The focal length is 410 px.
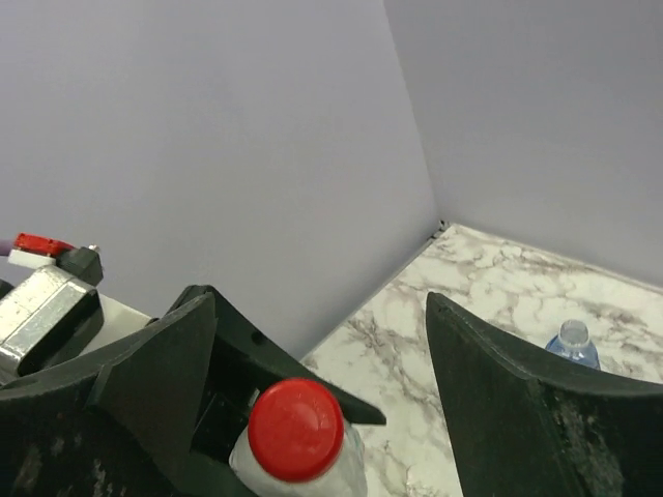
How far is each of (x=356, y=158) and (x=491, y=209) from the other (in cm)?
31.7

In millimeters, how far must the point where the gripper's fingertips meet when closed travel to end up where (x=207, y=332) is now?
40

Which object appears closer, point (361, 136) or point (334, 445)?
point (334, 445)

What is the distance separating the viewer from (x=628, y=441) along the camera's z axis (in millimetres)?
50

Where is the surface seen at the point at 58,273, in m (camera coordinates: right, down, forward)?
(-0.114, 0.009, 0.165)

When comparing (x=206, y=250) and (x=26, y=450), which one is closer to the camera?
(x=26, y=450)

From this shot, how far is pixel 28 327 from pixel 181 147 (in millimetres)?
481

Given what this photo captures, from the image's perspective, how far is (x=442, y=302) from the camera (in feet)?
0.420

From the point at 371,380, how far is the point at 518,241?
436mm

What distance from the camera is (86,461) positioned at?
0.244 ft

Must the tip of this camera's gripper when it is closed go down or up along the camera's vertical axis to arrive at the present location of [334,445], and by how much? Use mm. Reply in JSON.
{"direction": "down", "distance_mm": 42}

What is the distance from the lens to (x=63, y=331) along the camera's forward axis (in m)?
0.163

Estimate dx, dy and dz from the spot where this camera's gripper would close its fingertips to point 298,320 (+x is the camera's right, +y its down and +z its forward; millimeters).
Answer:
(-67, 121, 681)

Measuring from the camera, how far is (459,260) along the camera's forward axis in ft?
2.896

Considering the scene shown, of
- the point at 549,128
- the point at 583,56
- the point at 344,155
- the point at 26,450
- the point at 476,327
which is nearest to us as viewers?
the point at 26,450

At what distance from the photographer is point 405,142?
2.835 feet

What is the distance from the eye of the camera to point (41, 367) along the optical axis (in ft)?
0.522

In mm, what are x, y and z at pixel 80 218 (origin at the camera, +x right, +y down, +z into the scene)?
(-336, -43, 532)

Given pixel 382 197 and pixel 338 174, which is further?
pixel 382 197

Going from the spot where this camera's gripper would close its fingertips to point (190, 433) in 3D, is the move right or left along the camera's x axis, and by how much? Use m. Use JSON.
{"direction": "left", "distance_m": 0.039}

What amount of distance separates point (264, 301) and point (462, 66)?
550mm

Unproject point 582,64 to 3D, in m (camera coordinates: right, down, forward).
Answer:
(0.346, -0.261, 0.559)

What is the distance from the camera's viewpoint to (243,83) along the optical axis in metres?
0.610

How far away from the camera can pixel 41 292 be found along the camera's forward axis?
159 millimetres

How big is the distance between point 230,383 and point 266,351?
0.112 ft

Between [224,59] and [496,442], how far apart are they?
62.2 centimetres

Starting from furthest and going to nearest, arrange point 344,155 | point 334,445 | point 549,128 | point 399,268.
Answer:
point 399,268, point 344,155, point 549,128, point 334,445
